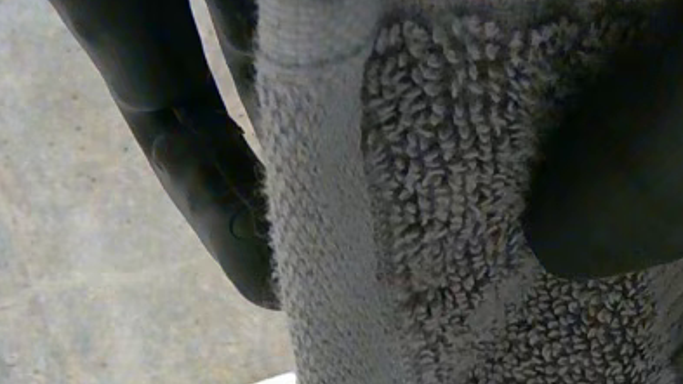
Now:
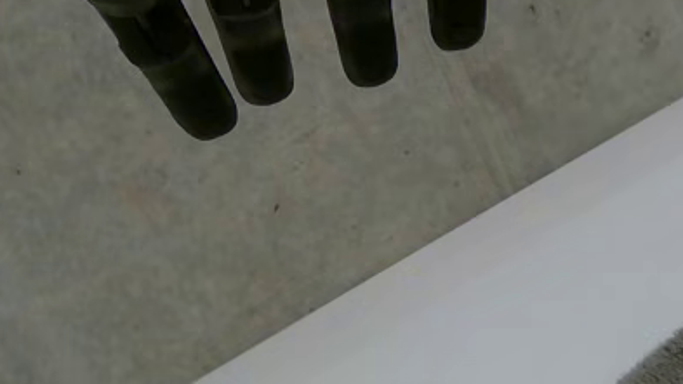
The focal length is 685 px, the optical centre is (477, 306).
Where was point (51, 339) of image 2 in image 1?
[114, 315]
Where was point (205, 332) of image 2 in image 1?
[262, 341]
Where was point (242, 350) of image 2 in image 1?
[293, 366]
